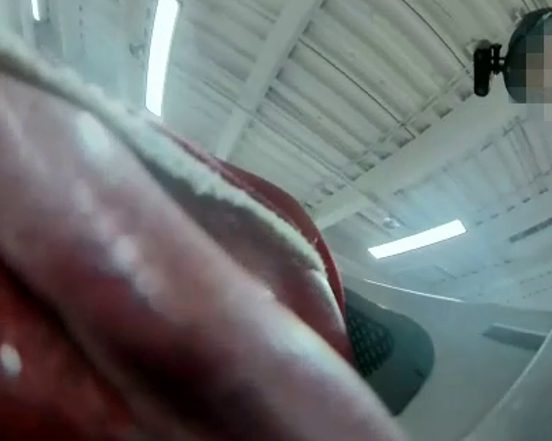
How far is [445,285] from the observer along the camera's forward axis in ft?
12.112

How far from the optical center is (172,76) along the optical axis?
2.071m

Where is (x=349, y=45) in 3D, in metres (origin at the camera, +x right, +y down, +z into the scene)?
(0.565, -1.371, 1.176)

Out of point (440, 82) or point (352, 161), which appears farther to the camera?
point (352, 161)

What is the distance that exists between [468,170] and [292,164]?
6.919 ft

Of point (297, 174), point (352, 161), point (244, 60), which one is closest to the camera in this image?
point (244, 60)

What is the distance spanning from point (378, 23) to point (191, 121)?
258.7 centimetres

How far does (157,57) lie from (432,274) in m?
5.401

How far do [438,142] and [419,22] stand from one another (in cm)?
102.3

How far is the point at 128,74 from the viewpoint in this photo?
2062 mm

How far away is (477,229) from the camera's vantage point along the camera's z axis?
7.224ft

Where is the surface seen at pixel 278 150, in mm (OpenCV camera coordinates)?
(23, -868, 2456)

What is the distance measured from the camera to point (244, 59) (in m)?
1.594

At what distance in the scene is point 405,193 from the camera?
224.8 cm

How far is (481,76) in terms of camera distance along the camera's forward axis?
0.853 m

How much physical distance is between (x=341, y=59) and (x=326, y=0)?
49.7 cm

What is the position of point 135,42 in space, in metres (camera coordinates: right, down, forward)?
(-1.788, -1.966, 1.648)

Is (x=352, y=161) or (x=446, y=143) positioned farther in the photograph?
(x=352, y=161)

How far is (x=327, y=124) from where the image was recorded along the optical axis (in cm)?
189.3

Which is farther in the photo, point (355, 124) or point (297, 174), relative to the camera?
point (297, 174)

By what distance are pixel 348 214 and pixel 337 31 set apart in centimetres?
196.8

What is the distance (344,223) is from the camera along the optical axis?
3.170 meters

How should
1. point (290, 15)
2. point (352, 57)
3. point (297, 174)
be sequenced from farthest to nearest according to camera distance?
1. point (297, 174)
2. point (352, 57)
3. point (290, 15)
